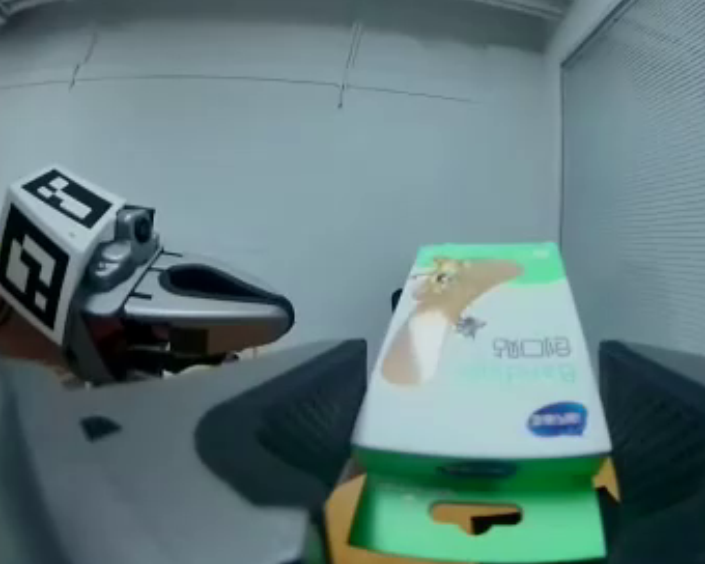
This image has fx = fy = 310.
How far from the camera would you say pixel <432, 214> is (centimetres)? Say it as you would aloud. One hundred seventy-eight centimetres.
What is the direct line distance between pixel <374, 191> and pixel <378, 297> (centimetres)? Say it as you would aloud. Sixty-two centimetres.
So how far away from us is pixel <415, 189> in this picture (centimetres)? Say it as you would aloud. One hundred seventy-eight centimetres.
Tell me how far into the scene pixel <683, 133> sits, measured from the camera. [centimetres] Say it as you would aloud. Fifty-two centimetres.
